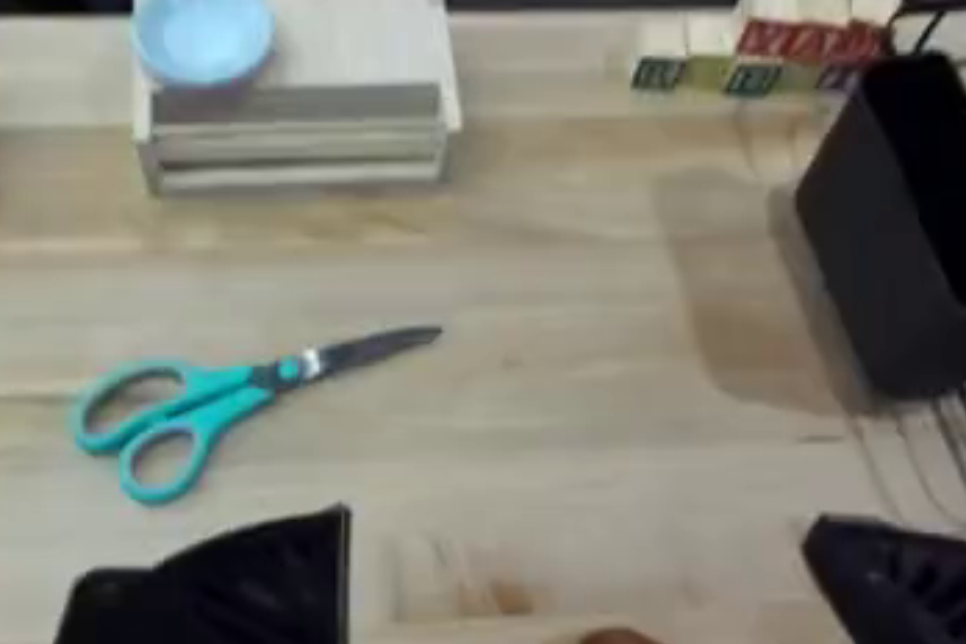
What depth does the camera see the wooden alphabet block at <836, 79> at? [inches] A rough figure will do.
25 inches
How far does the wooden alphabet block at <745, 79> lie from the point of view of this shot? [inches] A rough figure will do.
25 inches
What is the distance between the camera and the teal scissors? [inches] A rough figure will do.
22 inches
